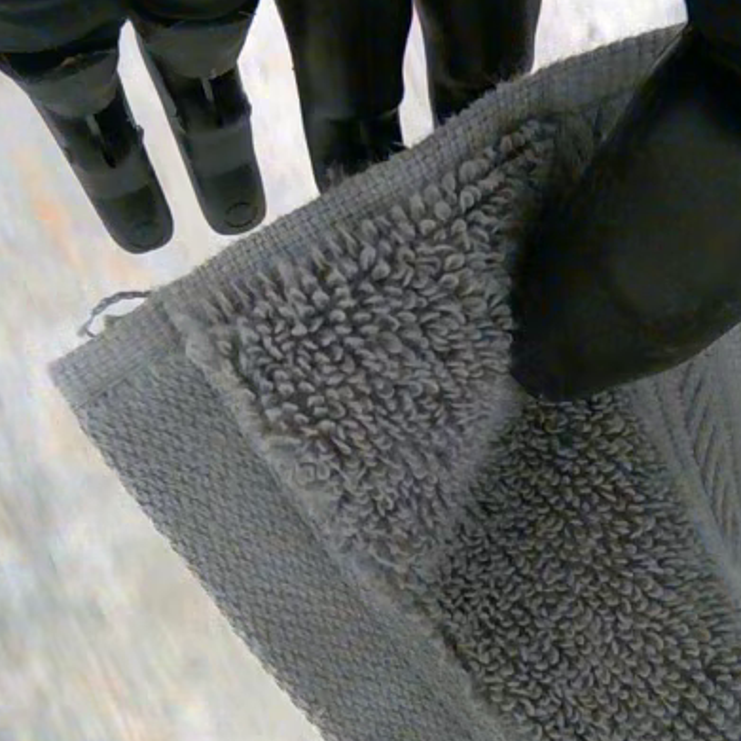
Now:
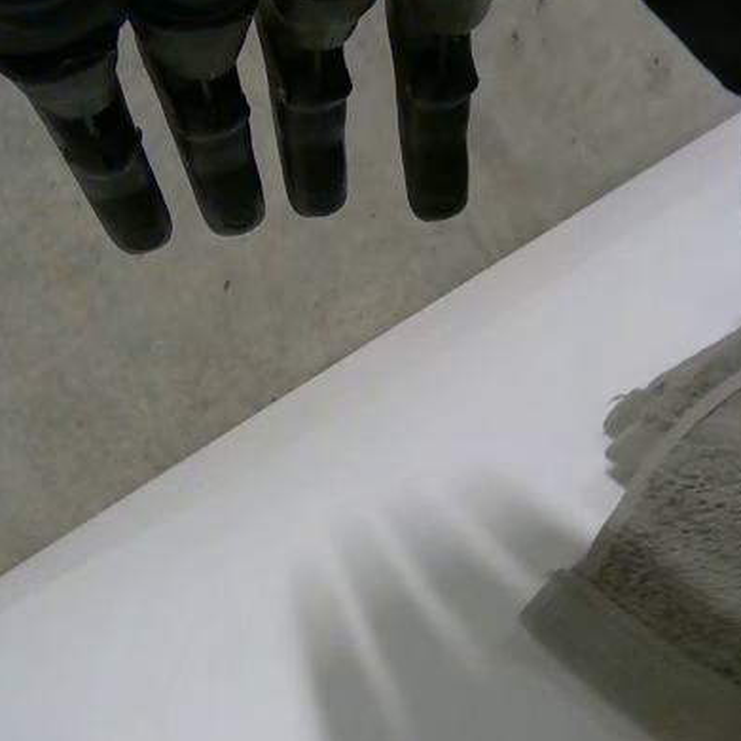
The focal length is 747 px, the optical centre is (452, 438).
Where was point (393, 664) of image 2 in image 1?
out of view
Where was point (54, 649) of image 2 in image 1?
out of view
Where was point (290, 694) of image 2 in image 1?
out of view
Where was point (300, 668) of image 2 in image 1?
out of view
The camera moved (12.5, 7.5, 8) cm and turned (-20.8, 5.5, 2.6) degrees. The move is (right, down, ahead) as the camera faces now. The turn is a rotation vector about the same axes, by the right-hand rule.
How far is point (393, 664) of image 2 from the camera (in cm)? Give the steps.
In image 1: out of view, so can't triangulate
Depth ≈ 23.3 cm
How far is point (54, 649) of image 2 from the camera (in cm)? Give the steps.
In image 1: out of view, so can't triangulate
Depth ≈ 38.6 cm
